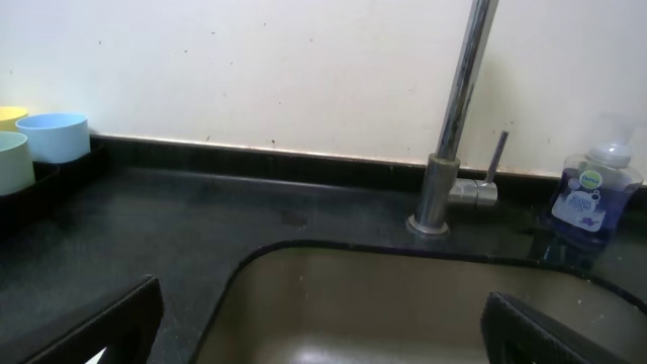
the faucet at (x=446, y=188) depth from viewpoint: 390 millimeters.
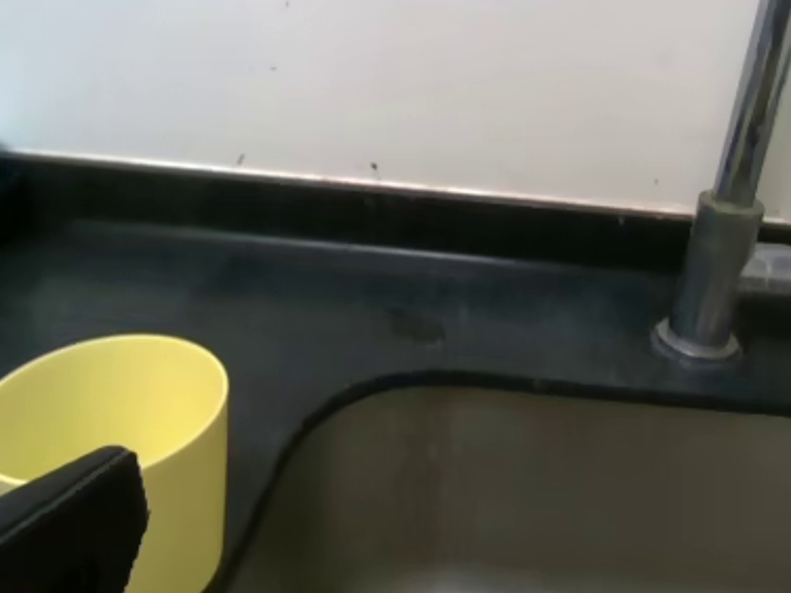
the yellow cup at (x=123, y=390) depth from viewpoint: 261 millimeters.
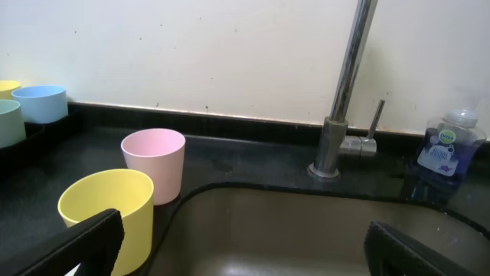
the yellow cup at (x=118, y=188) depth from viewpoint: 263 millimeters.
